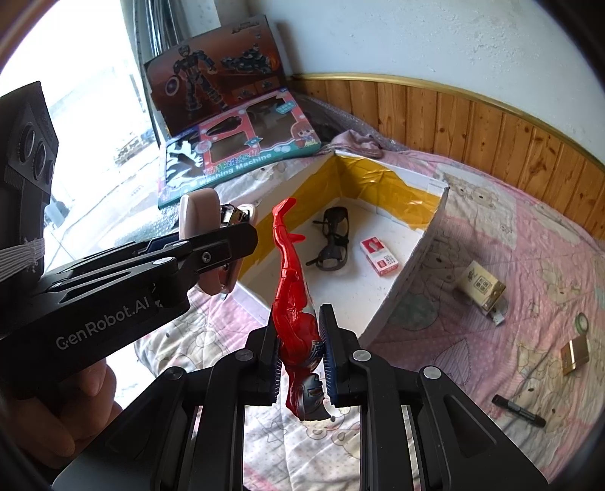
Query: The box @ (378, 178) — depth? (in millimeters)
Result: About 385 millimeters.
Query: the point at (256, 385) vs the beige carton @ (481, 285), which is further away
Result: The beige carton @ (481, 285).
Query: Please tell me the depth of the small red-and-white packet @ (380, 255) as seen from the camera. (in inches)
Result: About 14.2 inches.
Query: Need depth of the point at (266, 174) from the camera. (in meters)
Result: About 0.553 meters.
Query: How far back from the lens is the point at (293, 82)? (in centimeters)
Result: About 68.6 centimeters.
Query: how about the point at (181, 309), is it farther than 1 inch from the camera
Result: Yes.
